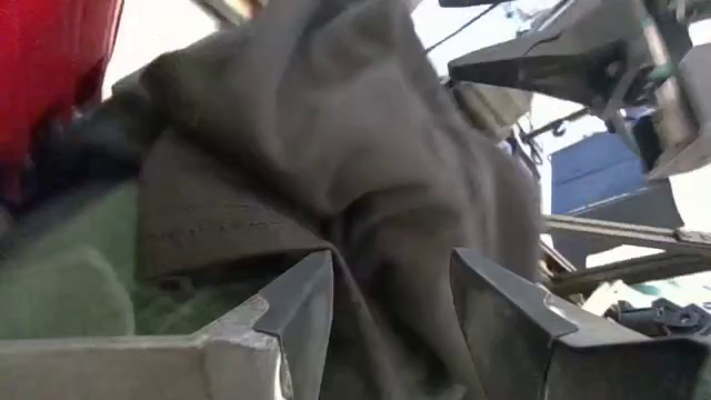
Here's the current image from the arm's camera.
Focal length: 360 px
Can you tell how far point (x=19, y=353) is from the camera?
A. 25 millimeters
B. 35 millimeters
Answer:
B.
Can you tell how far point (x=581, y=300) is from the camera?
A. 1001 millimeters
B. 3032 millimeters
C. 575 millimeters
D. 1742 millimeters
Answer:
C.
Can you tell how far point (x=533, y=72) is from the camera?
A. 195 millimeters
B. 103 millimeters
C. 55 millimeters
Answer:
A.
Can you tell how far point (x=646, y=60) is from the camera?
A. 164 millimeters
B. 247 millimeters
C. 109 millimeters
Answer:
A.
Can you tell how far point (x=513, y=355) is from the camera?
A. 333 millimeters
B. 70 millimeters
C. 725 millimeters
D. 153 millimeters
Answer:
B.
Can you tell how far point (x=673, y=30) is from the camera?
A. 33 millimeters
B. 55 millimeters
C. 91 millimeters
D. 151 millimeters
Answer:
D.
